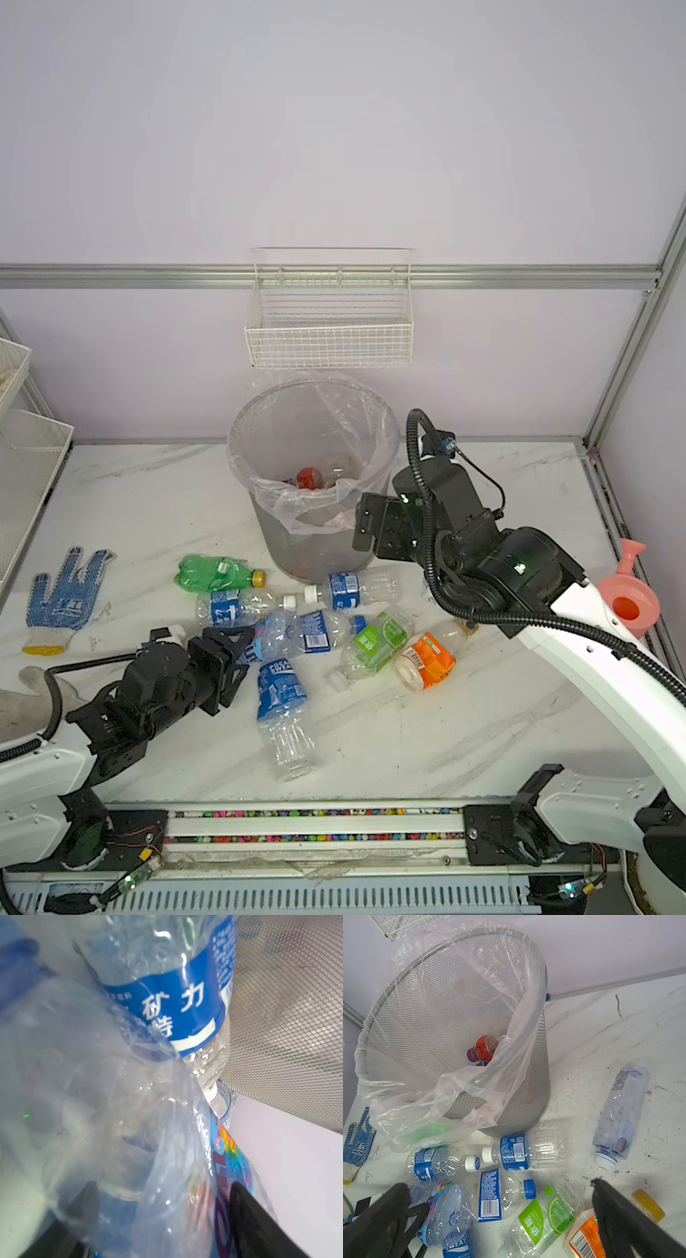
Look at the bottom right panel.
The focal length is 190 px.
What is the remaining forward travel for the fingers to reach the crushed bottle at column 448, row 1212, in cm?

13.4 centimetres

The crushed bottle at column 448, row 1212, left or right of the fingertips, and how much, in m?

0.080 metres left

